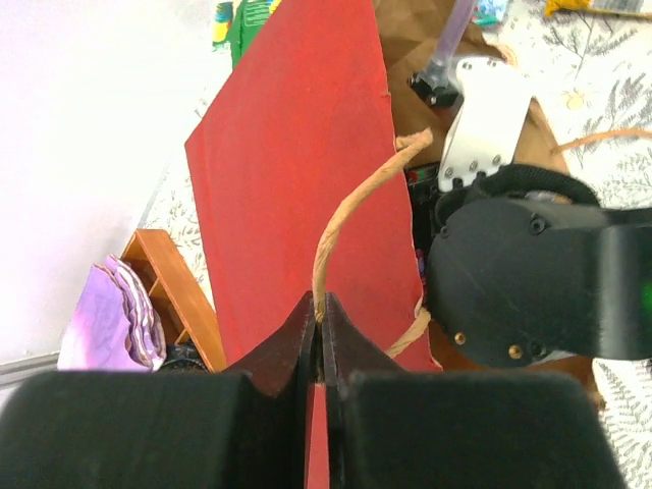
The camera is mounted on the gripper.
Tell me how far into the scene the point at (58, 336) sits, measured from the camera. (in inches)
It's about 27.8 in away.
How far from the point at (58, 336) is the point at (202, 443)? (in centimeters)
approx 84.0 cm
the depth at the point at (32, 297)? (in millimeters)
Its depth is about 616 mm.
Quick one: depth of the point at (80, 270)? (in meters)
Roughly 0.646 m.
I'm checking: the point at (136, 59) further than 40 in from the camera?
No.
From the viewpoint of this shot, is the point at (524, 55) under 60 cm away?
Yes.
